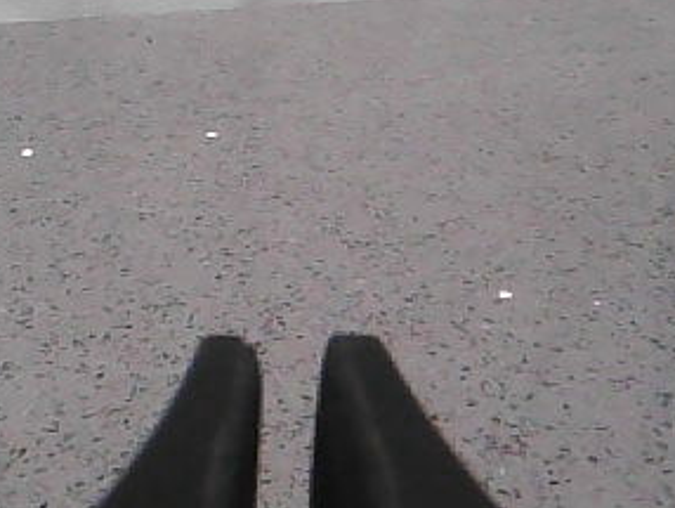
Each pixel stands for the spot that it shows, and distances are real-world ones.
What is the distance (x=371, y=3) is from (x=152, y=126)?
19.7 cm

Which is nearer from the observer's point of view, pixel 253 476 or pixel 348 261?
pixel 253 476

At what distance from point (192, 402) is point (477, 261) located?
0.272 meters

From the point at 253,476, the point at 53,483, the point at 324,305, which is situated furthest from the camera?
the point at 324,305

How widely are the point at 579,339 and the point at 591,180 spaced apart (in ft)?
0.342

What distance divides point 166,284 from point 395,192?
0.094 m

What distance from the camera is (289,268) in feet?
1.193

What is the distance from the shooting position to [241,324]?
1.100 feet

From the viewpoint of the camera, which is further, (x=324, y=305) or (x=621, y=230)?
(x=621, y=230)

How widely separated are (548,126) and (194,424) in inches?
15.00

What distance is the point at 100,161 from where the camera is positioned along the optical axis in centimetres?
44.5

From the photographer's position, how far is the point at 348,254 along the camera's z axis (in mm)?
370

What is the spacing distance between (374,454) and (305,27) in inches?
20.36

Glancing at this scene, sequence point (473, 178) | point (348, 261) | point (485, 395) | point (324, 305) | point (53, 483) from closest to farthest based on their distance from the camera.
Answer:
point (53, 483)
point (485, 395)
point (324, 305)
point (348, 261)
point (473, 178)

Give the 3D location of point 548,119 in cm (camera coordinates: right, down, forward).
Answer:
(8.4, -5.4, 46.6)

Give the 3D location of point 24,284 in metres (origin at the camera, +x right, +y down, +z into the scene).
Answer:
(-0.096, 0.009, 0.361)

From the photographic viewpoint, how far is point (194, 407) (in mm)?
97

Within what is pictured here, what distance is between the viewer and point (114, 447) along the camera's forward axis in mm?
287

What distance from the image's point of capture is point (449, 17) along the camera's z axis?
1.959ft

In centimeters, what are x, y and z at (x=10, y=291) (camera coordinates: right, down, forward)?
(-10.0, 1.1, 35.6)

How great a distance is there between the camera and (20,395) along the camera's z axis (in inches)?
12.14

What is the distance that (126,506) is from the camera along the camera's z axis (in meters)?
0.083

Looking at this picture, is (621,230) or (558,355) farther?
(621,230)
